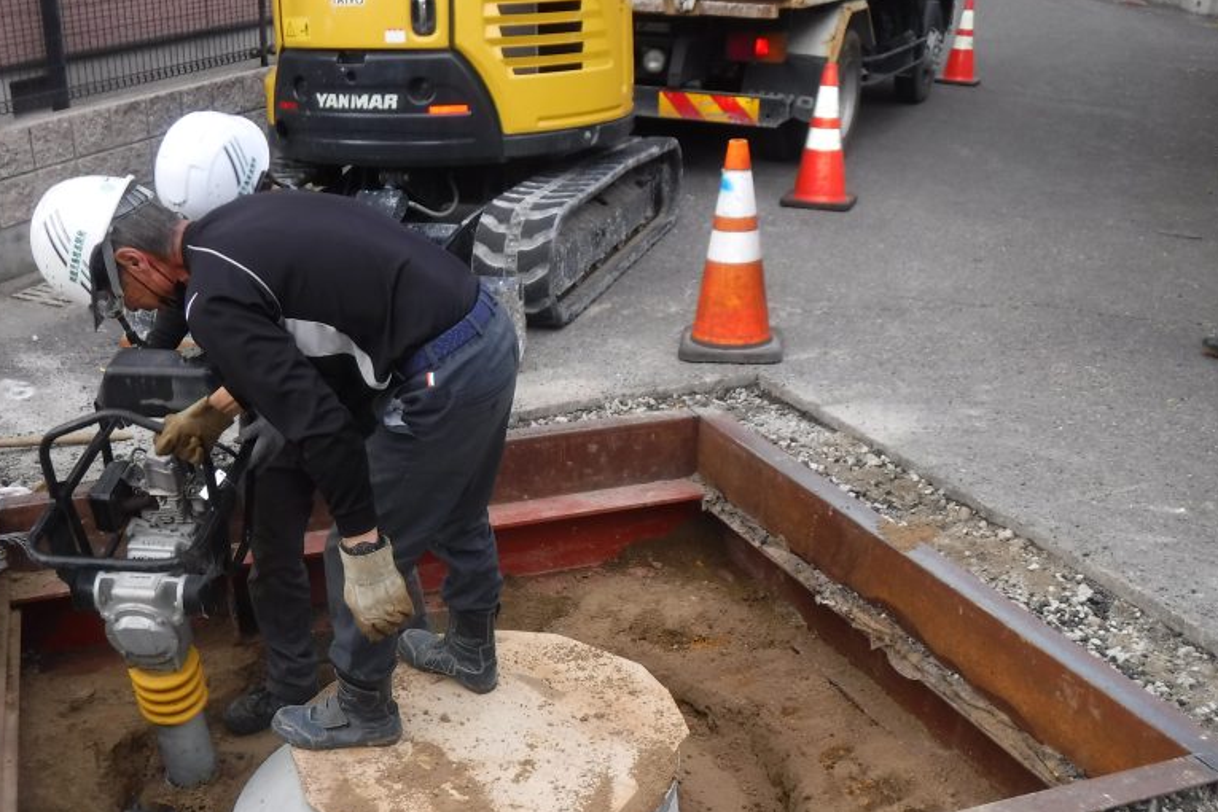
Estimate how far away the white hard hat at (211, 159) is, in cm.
330.5
